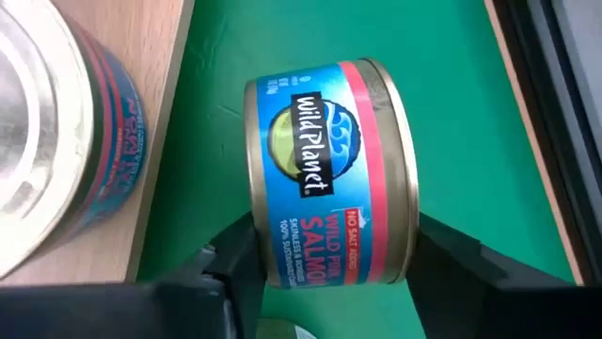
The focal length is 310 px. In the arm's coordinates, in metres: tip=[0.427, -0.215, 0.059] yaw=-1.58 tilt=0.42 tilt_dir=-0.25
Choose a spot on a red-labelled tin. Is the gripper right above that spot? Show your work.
Red-labelled tin: at (57, 142)
Spot straight below the gripper: (329, 222)
Offset right in the image ≈ -0.069 m
Offset up in the image ≈ 0.022 m
Image right, in the arm's axes = (cos(yaw), sin(yaw)) = (cos(-1.58), sin(-1.58)) = (-0.009, -1.000)
Image up, in the arm's axes = (-sin(yaw), cos(yaw)) = (1.000, -0.009)
Move = offset right × image right + offset up × image up = -0.069 × (-0.009, -1.000) + 0.022 × (1.000, -0.009) = (0.023, 0.069) m
Goal = tip + move = (0.427, -0.215) + (0.023, 0.069) = (0.450, -0.146) m
Distance to move = √(0.023² + 0.069²) = 0.073 m
Lined up (within 0.02 m)? 0.073 ≥ 0.02, so no
